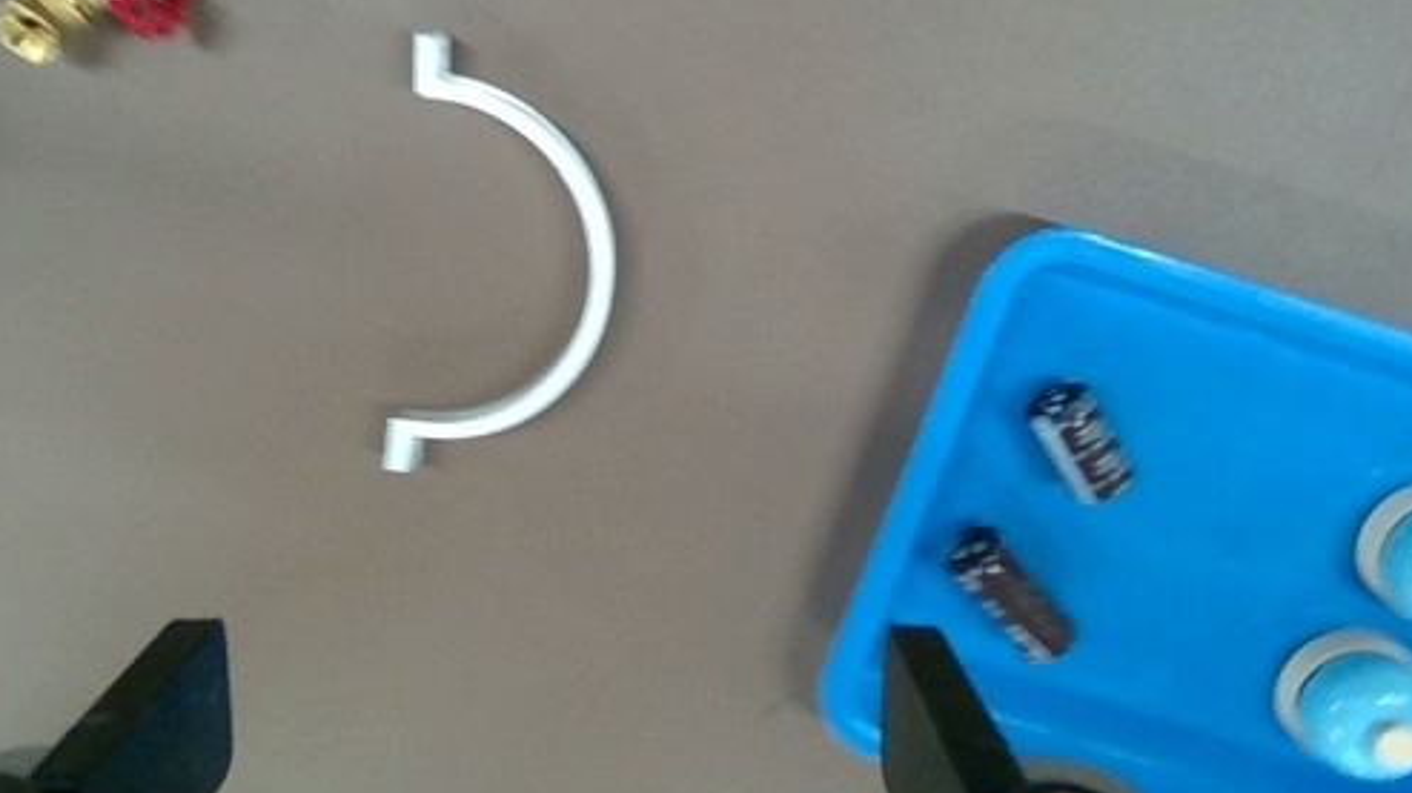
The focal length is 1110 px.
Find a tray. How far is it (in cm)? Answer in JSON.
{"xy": [1215, 508], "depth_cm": 50.9}
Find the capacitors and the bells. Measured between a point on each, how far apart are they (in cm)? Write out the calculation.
Capacitors: at (1006, 596), depth ≈ 49.6 cm
Bells: at (1367, 705), depth ≈ 48.2 cm
Difference in the image plane ≈ 16.1 cm
Depth difference = 49.6 - 48.2 = 1.4 cm
Straight-line distance = √(difference in the image plane² + depth difference²) = √(16.1² + 1.4²) = 16.2 cm
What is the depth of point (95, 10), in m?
0.472
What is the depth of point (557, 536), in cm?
53.7
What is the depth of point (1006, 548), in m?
0.502
